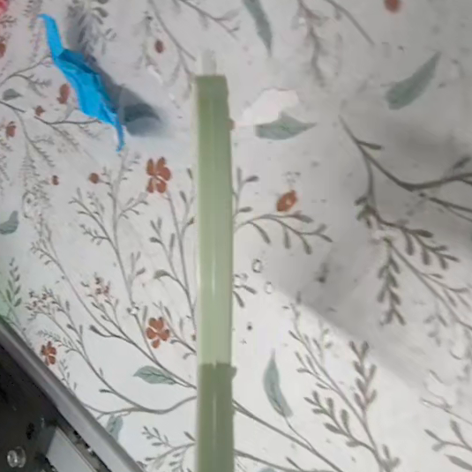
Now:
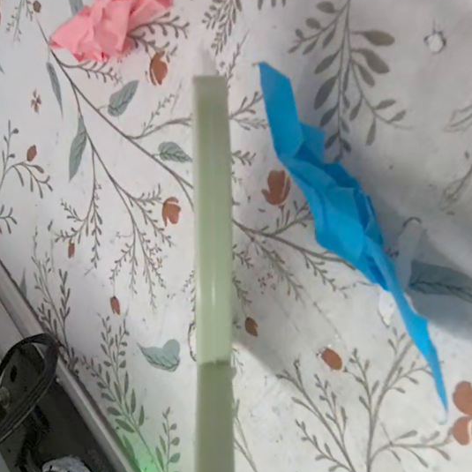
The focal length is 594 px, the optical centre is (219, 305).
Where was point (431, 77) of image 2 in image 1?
[125, 12]
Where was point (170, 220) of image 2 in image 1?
[10, 135]
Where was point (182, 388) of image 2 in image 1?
[20, 240]
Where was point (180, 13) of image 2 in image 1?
[12, 13]
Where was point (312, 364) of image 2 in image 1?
[86, 186]
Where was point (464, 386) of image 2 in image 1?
[150, 162]
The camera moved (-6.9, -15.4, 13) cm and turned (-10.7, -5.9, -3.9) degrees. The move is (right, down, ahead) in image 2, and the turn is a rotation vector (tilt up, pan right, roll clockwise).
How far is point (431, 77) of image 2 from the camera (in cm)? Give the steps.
Match in image 1: (125, 12)
Lens distortion: small, but non-square pixels can throw off triangulation
Estimated depth ≈ 17.3 cm
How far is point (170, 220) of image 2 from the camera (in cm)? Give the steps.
Match in image 1: (10, 135)
Lens distortion: small, but non-square pixels can throw off triangulation
Estimated depth ≈ 25.5 cm
